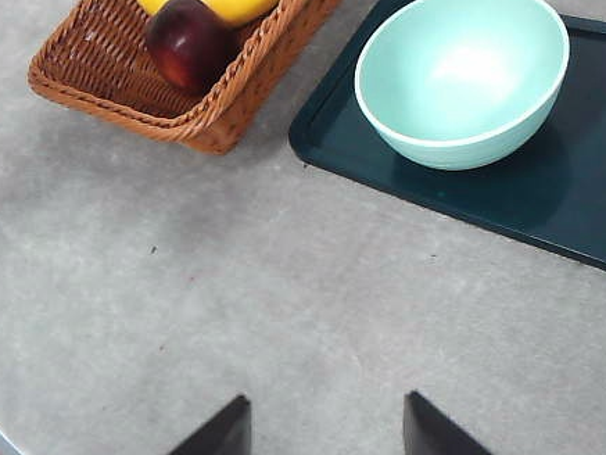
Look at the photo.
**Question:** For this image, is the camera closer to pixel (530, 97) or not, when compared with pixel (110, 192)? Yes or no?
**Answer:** yes

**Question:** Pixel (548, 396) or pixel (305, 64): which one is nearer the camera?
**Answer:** That would be pixel (548, 396).

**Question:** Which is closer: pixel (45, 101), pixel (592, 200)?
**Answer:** The closer one is pixel (592, 200).

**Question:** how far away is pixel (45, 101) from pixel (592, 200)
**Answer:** My estimate is 0.469 m.

